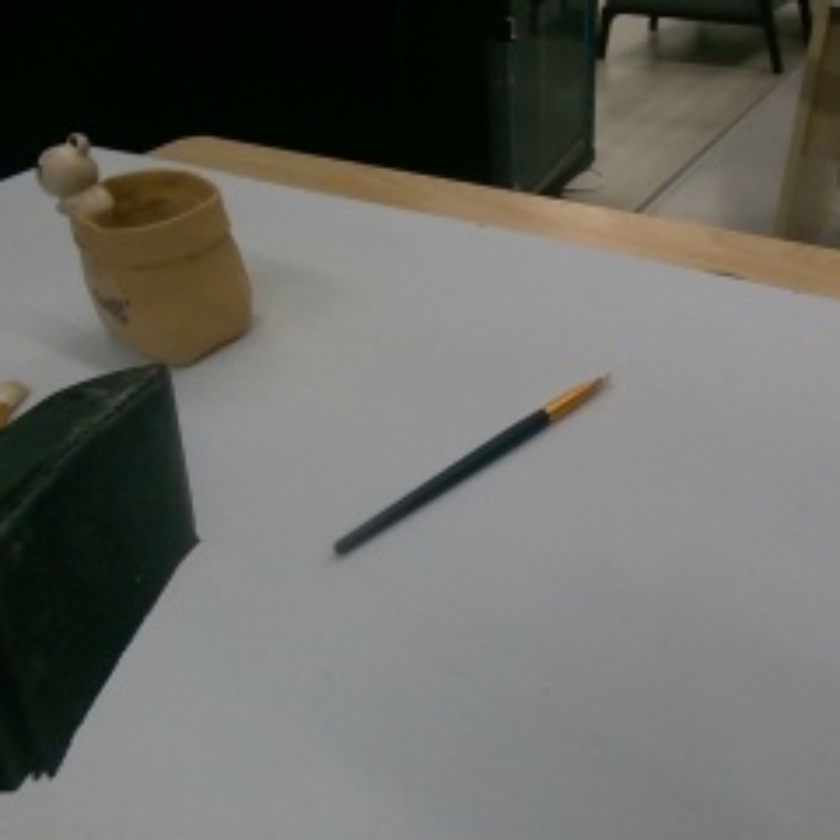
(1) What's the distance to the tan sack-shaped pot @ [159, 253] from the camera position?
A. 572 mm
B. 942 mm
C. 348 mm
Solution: C
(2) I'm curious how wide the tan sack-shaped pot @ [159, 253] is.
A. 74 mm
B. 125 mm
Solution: A
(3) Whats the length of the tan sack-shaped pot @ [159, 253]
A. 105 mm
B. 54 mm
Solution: A
